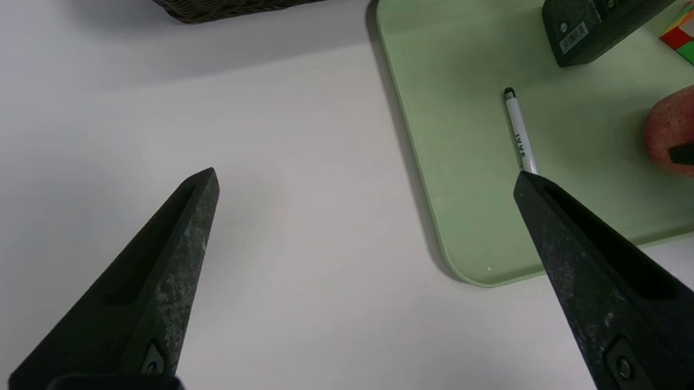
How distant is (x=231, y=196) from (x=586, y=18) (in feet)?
1.014

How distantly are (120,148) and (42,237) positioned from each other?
87mm

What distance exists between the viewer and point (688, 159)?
0.288m

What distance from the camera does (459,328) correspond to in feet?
0.997

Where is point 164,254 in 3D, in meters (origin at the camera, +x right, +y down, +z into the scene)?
(-0.039, 0.013, 0.085)

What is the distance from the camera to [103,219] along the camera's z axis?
299mm

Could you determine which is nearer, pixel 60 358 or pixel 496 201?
pixel 60 358

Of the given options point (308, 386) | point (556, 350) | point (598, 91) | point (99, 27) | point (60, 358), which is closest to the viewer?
point (60, 358)

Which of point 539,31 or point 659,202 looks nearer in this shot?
point 659,202

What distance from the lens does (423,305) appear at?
305 mm

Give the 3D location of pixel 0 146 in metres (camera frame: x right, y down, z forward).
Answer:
(-0.274, -0.038, 0.304)

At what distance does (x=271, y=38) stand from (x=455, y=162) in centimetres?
18.9

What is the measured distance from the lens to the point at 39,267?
0.944 feet

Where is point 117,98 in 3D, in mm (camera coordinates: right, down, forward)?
(-189, -79, 321)

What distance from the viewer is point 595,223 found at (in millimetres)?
95

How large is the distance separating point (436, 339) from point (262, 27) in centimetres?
29.4

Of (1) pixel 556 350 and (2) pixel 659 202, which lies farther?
(2) pixel 659 202

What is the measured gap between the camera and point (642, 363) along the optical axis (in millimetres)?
72

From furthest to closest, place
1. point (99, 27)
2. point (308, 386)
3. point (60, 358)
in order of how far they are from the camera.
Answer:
point (99, 27) → point (308, 386) → point (60, 358)

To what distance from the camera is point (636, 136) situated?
349mm

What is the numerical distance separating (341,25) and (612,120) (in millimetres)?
250

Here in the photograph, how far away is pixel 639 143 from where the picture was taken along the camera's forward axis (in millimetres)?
348

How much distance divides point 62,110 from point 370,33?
0.265 m
